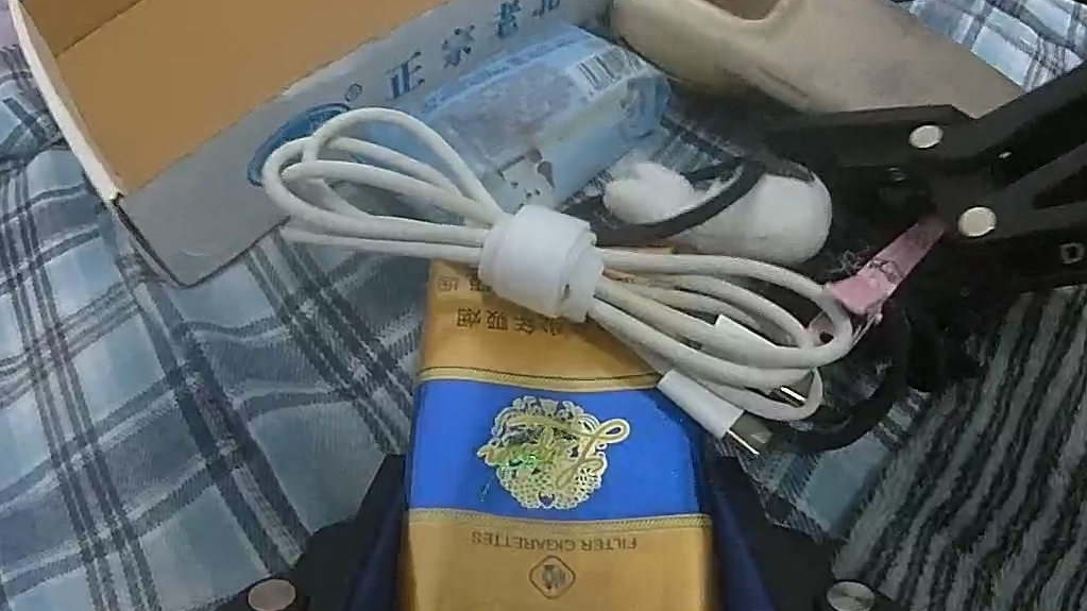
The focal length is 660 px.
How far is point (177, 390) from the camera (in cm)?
14.1
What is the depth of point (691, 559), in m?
0.097
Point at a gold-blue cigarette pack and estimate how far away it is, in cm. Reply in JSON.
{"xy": [558, 546], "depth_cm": 9.7}
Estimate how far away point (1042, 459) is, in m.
0.111
